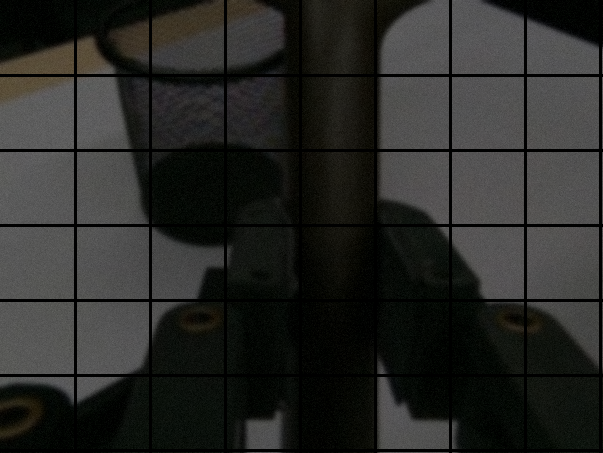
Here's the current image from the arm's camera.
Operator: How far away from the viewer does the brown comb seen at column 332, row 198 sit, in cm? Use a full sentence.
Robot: The depth of the brown comb seen at column 332, row 198 is 8cm.
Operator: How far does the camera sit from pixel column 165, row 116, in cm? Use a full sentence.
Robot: From where the picture was taken, pixel column 165, row 116 is about 21cm away.
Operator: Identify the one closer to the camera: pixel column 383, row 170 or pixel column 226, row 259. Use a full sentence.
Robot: Of the two, pixel column 383, row 170 and pixel column 226, row 259, the one nearest the camera is pixel column 226, row 259.
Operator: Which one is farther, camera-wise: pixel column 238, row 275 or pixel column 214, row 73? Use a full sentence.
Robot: Of the two, pixel column 238, row 275 and pixel column 214, row 73, the farther is pixel column 214, row 73.
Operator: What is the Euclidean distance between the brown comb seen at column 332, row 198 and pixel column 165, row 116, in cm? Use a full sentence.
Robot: Taking depth into account, the brown comb seen at column 332, row 198 and pixel column 165, row 116 are 15cm apart.
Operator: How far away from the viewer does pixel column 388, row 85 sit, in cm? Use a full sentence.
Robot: The estimated depth of pixel column 388, row 85 from the camera is 39cm.
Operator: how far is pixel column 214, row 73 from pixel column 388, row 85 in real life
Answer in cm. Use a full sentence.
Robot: Pixel column 388, row 85 and pixel column 214, row 73 are 22cm apart.
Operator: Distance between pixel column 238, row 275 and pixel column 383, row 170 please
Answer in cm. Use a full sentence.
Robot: The estimated distance from pixel column 383, row 170 to pixel column 238, row 275 is 25cm.
